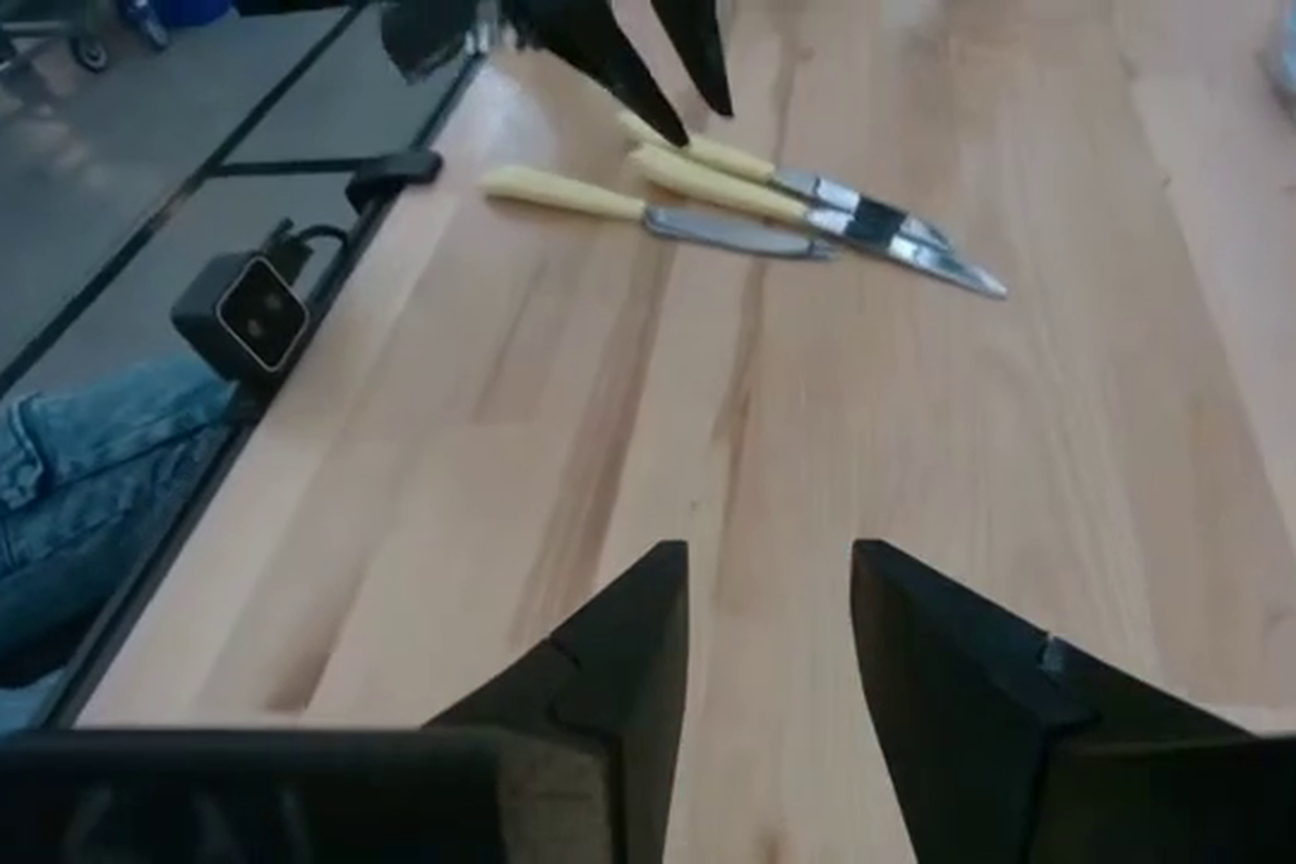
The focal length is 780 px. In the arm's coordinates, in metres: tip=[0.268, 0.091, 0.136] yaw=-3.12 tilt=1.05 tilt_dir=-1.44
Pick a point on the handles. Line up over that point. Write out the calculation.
Handles: pixel (697, 176)
Where the gripper would land: (825, 816)
Offset right in the image ≈ -0.033 m
Offset up in the image ≈ 0.314 m
Image right, in the arm's axes = (cos(yaw), sin(yaw)) = (cos(-3.12), sin(-3.12)) = (-1.000, -0.022)
Image up, in the arm's axes = (-sin(yaw), cos(yaw)) = (0.022, -1.000)
Move = offset right × image right + offset up × image up = -0.033 × (-1.000, -0.022) + 0.314 × (0.022, -1.000) = (0.040, -0.313) m
Goal = tip + move = (0.268, 0.091) + (0.040, -0.313) = (0.308, -0.222) m
Length of the move = √(0.040² + (-0.313)²) = 0.316 m
Already lined up (within 0.02 m)? 0.316 ≥ 0.02, so no
